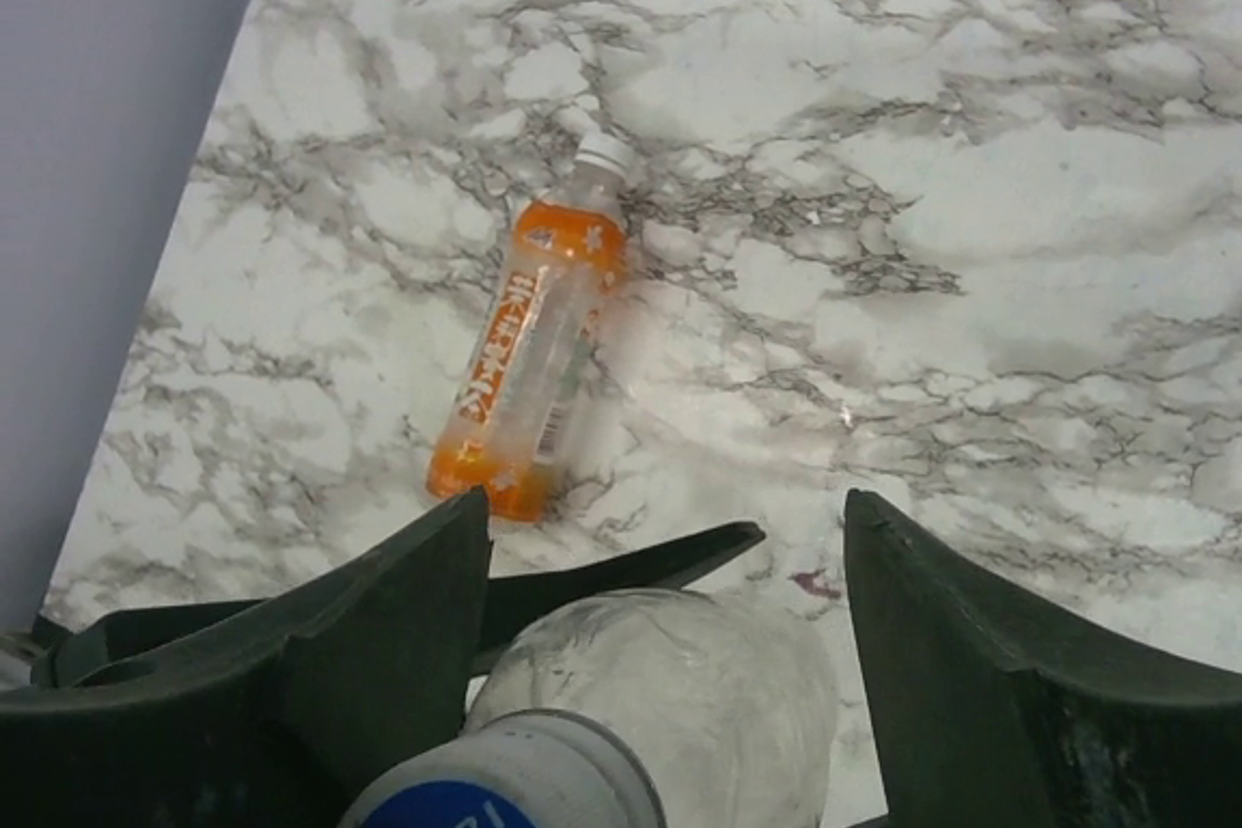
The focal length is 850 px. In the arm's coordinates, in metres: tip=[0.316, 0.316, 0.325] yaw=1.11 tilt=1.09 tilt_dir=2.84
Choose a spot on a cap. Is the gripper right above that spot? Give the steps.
Cap: at (529, 813)
Going straight down, the gripper lands at: (719, 525)
Gap right in the picture ≈ 0.009 m (measured parallel to the ground, though from here the point appears left of the landing spot)
Gap up in the picture ≈ -0.034 m
Picture right, in the arm's axes = (cos(yaw), sin(yaw)) = (cos(1.11), sin(1.11)) = (0.445, 0.896)
Picture up, in the arm's axes = (-sin(yaw), cos(yaw)) = (-0.896, 0.445)
Move = gap right * picture right + gap up * picture up = 0.009 * (0.445, 0.896) + (-0.034) * (-0.896, 0.445) = (0.034, -0.007) m
Goal = tip + move = (0.316, 0.316) + (0.034, -0.007) = (0.350, 0.309) m
Length of the move = sqrt(0.034^2 + (-0.007)^2) = 0.035 m
Lined up (within 0.02 m)? 0.035 >= 0.02, so no
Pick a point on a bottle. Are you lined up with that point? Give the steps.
Bottle: at (568, 257)
Going straight down, the gripper lands at: (719, 525)
Gap right in the picture ≈ -0.141 m
Gap up in the picture ≈ 0.153 m
Picture right, in the arm's axes = (cos(yaw), sin(yaw)) = (cos(1.11), sin(1.11)) = (0.445, 0.896)
Picture up, in the arm's axes = (-sin(yaw), cos(yaw)) = (-0.896, 0.445)
Move = gap right * picture right + gap up * picture up = -0.141 * (0.445, 0.896) + 0.153 * (-0.896, 0.445) = (-0.200, -0.058) m
Goal = tip + move = (0.316, 0.316) + (-0.200, -0.058) = (0.116, 0.258) m
Length of the move = sqrt((-0.200)^2 + (-0.058)^2) = 0.208 m
Lined up (within 0.02 m)? 0.208 >= 0.02, so no
